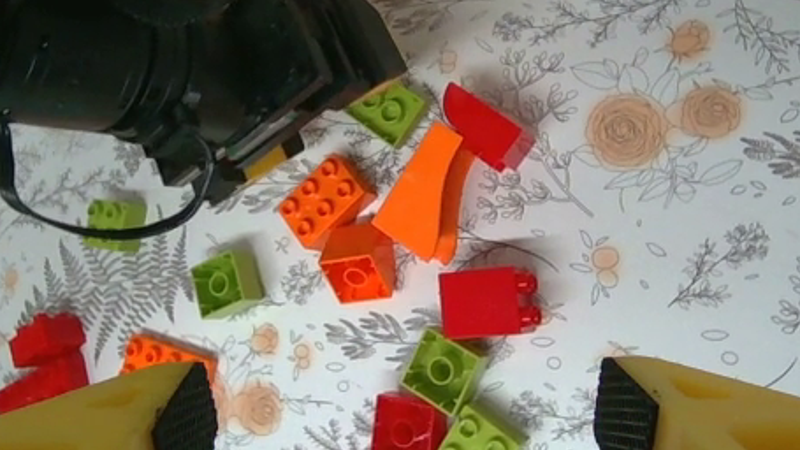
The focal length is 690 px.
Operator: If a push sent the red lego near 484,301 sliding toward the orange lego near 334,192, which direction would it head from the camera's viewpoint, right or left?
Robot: left
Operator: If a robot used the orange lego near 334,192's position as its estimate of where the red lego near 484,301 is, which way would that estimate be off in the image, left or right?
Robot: left
